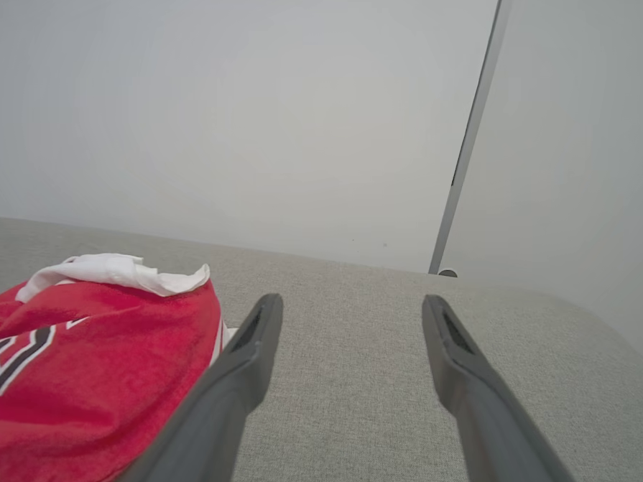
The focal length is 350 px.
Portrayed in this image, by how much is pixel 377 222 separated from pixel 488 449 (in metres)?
0.636

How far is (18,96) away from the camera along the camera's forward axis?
0.655m

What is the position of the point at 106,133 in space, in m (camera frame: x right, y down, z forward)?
(-0.393, -0.197, 0.666)

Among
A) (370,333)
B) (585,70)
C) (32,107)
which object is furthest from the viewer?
(32,107)

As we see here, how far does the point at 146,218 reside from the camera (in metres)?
0.728

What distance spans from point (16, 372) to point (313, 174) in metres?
0.537

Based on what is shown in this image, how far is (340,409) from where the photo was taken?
0.821ft

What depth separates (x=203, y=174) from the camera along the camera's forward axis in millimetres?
682

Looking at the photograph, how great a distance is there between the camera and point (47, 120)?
667 millimetres

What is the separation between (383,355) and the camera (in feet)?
0.998

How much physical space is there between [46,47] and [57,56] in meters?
0.024

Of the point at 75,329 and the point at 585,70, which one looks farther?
the point at 585,70

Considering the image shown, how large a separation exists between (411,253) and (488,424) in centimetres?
66.3

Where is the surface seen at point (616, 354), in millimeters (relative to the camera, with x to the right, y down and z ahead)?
(317, 123, 350)

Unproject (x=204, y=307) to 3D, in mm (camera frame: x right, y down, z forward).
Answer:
(-76, 44, 236)

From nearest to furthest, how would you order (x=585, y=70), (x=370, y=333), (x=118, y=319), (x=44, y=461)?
(x=44, y=461) < (x=118, y=319) < (x=370, y=333) < (x=585, y=70)

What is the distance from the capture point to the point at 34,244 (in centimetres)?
44.6

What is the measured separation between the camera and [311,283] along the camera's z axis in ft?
1.334

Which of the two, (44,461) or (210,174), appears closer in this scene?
(44,461)

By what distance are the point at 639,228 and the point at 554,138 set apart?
0.262 metres

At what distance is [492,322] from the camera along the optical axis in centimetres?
37.7

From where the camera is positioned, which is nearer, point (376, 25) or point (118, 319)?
point (118, 319)

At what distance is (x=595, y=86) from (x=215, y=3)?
0.642 meters
